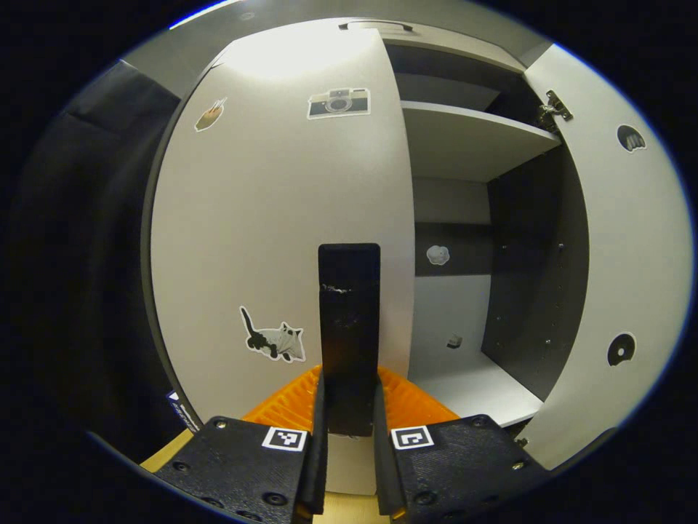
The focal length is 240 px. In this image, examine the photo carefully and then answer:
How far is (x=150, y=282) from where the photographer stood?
183mm

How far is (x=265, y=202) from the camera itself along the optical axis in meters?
0.167

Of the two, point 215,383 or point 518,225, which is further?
point 518,225

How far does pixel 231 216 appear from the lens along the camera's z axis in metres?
0.171

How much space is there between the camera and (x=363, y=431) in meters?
0.108

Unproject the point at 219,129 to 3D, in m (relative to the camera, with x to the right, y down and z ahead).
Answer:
(-0.127, -0.149, 0.168)

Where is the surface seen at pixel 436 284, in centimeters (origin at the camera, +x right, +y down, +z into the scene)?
(17.3, 5.1, 43.4)

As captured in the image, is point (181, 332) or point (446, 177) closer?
point (181, 332)

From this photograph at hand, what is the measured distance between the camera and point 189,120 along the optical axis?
6.78 inches

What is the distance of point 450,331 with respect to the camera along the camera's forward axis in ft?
1.437

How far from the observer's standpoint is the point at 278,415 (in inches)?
3.08

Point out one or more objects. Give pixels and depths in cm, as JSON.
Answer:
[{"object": "shelf", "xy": [470, 135], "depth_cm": 24.3}]

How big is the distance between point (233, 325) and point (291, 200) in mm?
127

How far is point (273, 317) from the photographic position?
0.170 m

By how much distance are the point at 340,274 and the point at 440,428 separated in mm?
89

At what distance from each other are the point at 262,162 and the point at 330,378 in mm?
183

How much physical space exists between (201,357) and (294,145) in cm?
24.1
